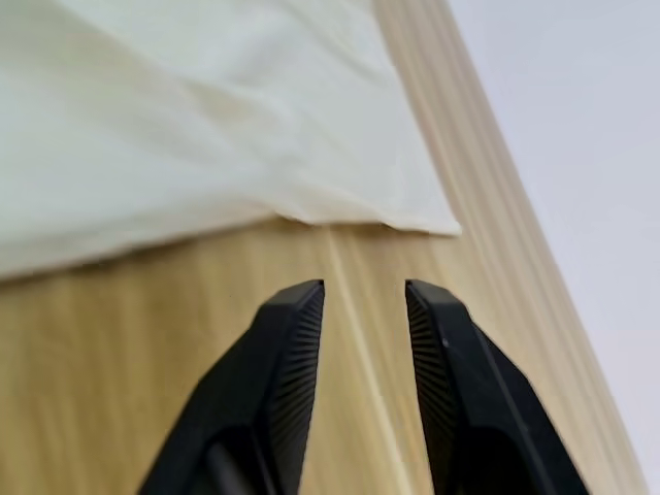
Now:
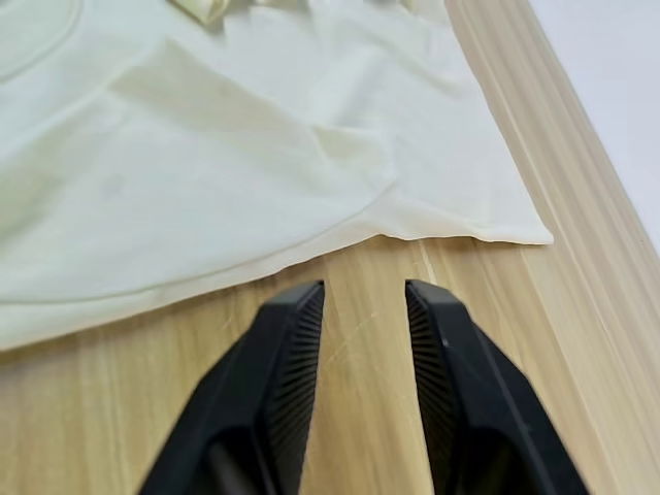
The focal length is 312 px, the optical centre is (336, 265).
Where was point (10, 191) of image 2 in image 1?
out of view
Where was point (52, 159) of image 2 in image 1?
out of view
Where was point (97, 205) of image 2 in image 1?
out of view
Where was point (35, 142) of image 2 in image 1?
out of view
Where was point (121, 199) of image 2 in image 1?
out of view
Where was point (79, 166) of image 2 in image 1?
out of view
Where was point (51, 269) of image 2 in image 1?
out of view
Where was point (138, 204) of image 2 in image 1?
out of view
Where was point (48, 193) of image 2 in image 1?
out of view
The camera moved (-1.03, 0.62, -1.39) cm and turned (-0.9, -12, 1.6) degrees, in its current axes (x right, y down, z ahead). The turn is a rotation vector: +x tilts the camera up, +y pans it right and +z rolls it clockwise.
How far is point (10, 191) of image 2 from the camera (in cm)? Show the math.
In image 1: out of view, so can't triangulate
Depth: about 11.3 cm
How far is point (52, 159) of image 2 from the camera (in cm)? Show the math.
In image 1: out of view, so can't triangulate
Depth: about 12.1 cm
